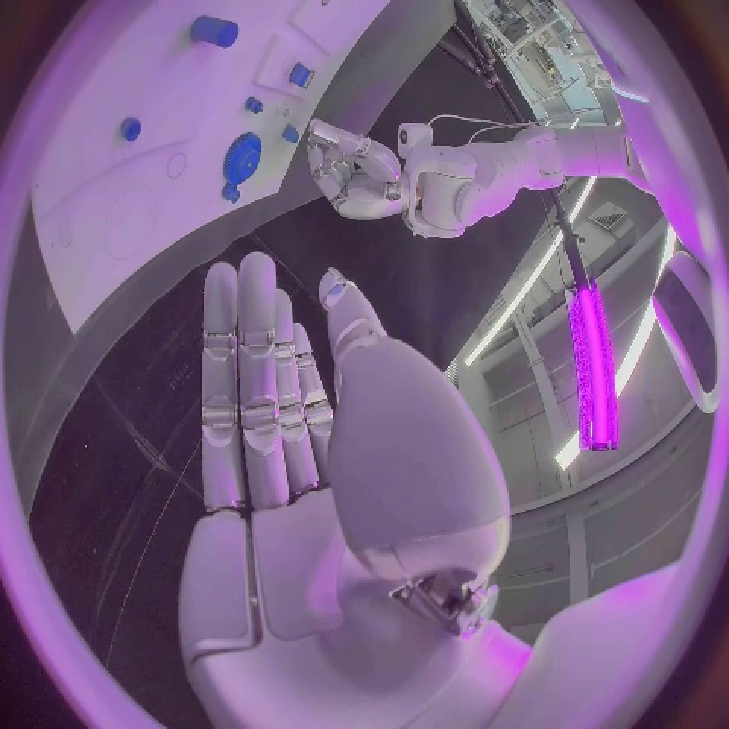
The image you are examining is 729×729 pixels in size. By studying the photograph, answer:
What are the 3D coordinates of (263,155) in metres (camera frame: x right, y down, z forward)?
(-0.146, -0.261, 0.237)

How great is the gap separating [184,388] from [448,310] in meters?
1.410

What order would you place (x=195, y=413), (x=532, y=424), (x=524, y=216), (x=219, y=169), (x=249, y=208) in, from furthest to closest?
(x=532, y=424)
(x=524, y=216)
(x=195, y=413)
(x=249, y=208)
(x=219, y=169)

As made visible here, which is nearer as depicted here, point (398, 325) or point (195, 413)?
point (195, 413)

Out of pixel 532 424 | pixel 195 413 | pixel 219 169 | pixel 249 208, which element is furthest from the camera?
pixel 532 424

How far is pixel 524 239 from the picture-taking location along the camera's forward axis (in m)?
0.969

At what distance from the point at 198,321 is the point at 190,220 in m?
0.699

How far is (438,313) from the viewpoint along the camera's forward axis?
4.023ft

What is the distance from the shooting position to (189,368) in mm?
630

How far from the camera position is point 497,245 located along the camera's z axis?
1.002 meters

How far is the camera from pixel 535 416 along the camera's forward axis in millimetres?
2070

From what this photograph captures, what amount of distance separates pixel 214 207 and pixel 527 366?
3.268 m

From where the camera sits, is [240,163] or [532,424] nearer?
[240,163]

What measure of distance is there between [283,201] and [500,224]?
121.1cm

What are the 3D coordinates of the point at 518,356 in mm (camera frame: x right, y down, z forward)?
(2282, -94, 2370)

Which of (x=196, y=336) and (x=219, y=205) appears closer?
(x=219, y=205)

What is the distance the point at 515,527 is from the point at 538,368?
1470mm

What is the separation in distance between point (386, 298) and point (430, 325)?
0.331 m

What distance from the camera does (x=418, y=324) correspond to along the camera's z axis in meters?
1.265

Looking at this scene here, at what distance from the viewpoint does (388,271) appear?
1108 mm

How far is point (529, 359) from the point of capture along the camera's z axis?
6.422 ft

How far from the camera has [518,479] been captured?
2.017 meters

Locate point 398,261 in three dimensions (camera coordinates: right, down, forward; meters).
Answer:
(0.232, -0.459, 1.080)
